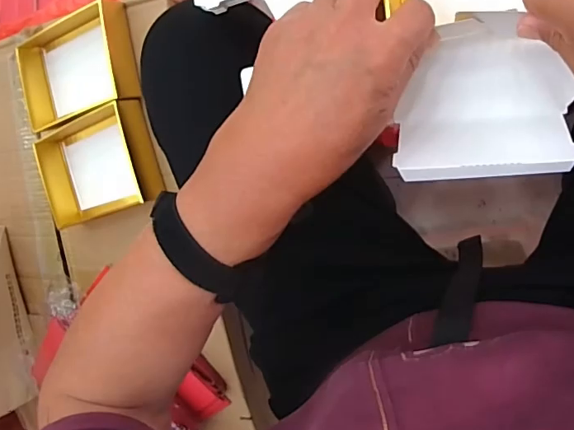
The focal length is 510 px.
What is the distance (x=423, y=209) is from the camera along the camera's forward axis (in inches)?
32.36

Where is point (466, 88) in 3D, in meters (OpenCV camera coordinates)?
(0.121, -0.084, 0.320)

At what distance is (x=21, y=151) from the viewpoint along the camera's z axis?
2.323ft

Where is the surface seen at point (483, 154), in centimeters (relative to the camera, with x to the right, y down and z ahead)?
(12.0, -3.6, 29.4)

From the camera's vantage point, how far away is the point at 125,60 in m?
0.560

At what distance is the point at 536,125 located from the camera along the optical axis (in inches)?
11.82

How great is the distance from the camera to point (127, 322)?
282 mm

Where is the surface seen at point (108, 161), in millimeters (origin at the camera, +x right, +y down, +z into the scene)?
(-244, -64, 658)

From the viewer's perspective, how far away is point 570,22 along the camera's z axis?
21.0cm

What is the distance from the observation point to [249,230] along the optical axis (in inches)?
10.32

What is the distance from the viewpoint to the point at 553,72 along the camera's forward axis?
0.978 feet

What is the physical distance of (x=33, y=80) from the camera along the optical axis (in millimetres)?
634
